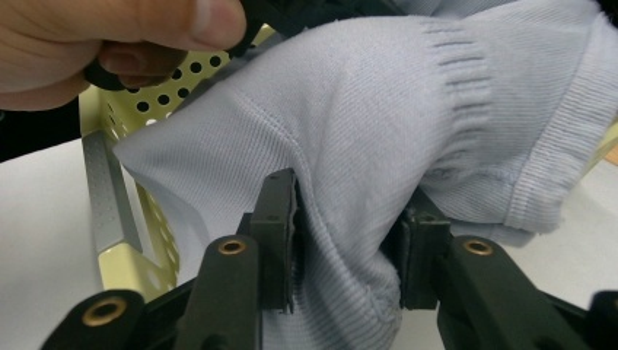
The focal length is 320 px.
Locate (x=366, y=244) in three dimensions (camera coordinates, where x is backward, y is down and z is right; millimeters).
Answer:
(-76, 16, 14)

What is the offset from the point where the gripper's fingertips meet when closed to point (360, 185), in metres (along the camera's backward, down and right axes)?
(0.034, -0.006, 0.004)

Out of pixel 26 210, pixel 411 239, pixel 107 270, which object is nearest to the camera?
pixel 411 239

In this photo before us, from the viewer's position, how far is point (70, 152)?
28.1 cm

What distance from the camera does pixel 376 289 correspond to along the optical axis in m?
0.076

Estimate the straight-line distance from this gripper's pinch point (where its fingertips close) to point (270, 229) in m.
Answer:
0.047

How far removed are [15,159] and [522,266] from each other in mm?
404

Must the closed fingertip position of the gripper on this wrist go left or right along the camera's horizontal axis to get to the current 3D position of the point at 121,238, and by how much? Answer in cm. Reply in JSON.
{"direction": "left", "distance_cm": 8.0}

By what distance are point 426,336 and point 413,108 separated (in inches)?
5.56

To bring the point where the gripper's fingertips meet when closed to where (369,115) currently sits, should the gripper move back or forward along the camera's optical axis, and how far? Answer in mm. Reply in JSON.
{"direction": "back", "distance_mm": 36}

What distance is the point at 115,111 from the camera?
0.209m

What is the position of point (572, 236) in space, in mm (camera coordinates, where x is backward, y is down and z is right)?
(-199, 39, 168)

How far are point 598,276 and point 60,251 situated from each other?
338 millimetres

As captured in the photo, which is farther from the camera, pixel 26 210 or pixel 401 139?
pixel 26 210

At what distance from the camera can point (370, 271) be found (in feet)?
0.249

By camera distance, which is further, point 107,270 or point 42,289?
point 42,289

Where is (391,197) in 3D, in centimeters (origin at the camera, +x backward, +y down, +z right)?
(-7.4, 0.5, 2.0)

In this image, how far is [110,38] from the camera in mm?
87

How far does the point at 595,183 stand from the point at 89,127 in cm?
33.1

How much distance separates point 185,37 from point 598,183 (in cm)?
28.4

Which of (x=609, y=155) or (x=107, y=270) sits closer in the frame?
(x=107, y=270)

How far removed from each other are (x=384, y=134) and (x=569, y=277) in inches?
7.25

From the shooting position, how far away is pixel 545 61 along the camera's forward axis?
82 mm

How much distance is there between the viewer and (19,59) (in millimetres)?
89

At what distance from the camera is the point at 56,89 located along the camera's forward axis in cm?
12.3

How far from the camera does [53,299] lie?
19.1 cm

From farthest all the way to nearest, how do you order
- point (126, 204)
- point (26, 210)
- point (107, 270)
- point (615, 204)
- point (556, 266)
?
point (26, 210) > point (615, 204) > point (556, 266) > point (126, 204) > point (107, 270)
